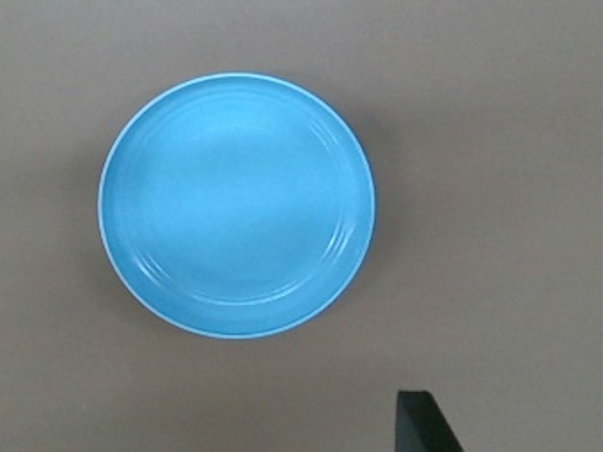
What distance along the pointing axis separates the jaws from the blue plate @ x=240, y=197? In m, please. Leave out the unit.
0.346
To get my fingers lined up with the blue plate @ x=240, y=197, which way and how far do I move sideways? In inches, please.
0.4 to the right
